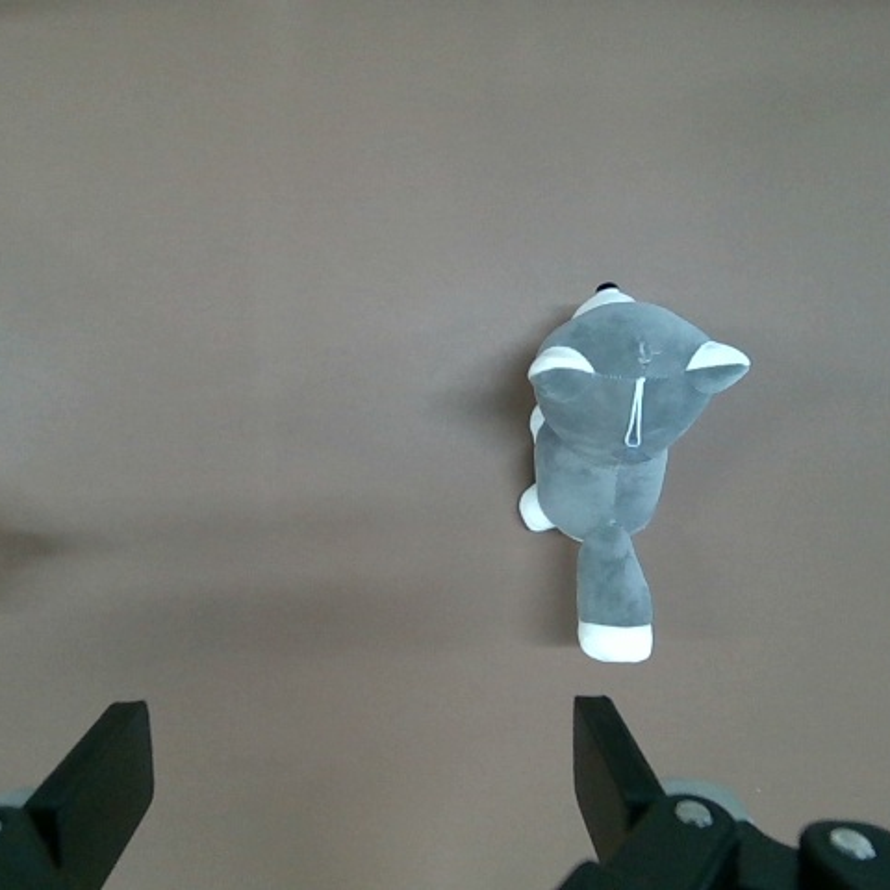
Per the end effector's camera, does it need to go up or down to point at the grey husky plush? Up
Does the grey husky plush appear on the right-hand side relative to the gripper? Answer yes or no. Yes
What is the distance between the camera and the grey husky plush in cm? Around 45.4 centimetres
